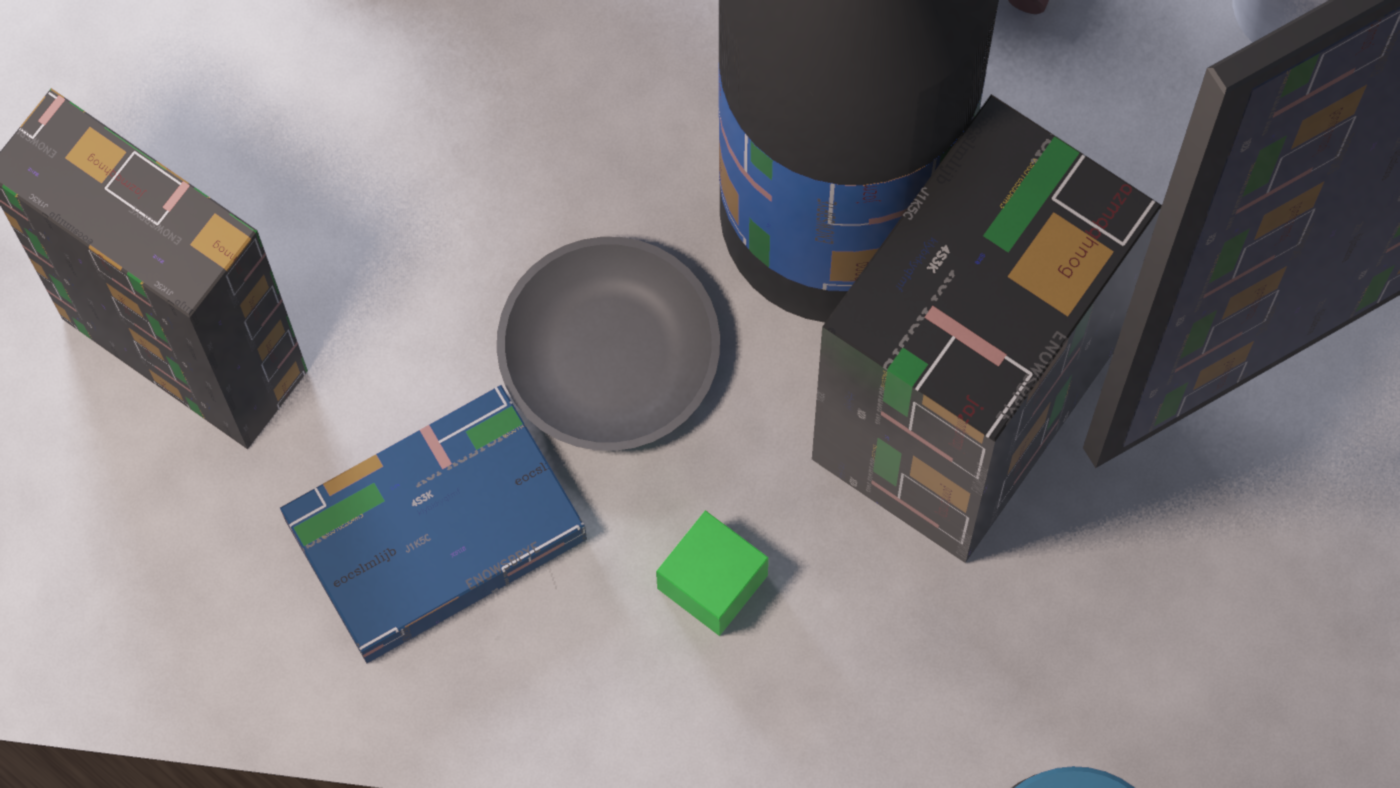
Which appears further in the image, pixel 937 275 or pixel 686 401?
pixel 686 401

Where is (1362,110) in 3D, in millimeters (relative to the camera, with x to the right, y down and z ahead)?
(174, -74, 1053)

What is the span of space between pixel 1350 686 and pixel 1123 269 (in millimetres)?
205

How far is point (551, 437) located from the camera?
1.446m

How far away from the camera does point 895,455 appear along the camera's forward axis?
136.3 cm

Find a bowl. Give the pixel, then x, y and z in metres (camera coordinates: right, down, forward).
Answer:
(608,343), at (-0.033, -0.018, 1.451)

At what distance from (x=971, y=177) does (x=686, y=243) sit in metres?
0.194

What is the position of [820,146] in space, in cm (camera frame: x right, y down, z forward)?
(3.8, -7.9, 127.6)

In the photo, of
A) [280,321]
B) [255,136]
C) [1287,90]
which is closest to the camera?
[1287,90]

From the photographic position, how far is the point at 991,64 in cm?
148.3

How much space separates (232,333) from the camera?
52.77 inches

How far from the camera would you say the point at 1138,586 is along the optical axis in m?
1.429

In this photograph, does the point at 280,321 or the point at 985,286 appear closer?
the point at 985,286

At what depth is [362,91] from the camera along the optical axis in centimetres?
148.2

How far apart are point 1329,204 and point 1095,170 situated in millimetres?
171

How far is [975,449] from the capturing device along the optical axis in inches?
50.95

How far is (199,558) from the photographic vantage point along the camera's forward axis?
1.434 m

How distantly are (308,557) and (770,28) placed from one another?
0.976ft
